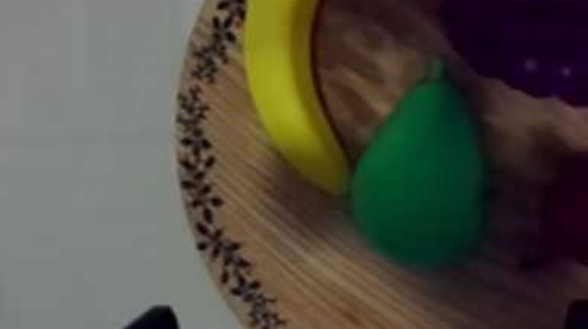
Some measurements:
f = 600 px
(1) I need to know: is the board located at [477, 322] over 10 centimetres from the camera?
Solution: Yes
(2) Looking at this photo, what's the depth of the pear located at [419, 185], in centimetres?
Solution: 23.5 centimetres
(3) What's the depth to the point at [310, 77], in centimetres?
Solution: 28.9 centimetres
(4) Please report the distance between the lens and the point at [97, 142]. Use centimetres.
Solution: 37.8 centimetres
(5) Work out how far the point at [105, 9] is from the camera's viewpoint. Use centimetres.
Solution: 36.8 centimetres
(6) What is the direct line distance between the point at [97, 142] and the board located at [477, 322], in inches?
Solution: 10.2 inches
